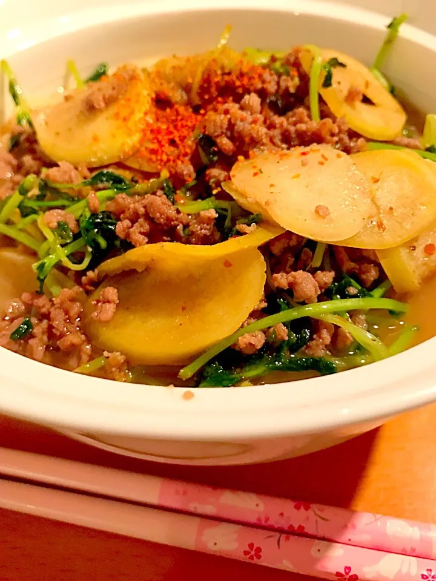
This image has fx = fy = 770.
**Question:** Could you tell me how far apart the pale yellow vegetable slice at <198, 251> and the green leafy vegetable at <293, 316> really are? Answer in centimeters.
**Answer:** 3.0 cm

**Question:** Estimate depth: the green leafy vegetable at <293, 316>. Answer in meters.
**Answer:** 0.199 m

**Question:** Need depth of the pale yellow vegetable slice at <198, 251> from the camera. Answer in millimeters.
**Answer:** 197 mm

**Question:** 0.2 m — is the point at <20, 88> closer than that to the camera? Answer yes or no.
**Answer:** No

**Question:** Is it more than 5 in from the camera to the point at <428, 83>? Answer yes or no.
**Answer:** Yes

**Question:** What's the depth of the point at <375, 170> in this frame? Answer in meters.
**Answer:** 0.213 m

